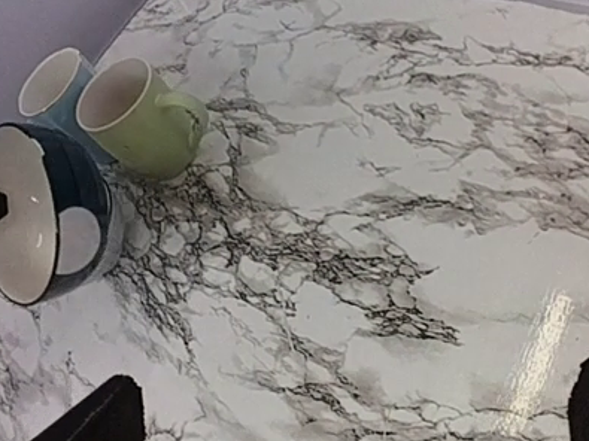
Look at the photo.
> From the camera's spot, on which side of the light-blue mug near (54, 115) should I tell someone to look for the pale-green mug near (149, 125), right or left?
Right
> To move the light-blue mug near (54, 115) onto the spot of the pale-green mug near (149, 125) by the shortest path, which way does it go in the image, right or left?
Right
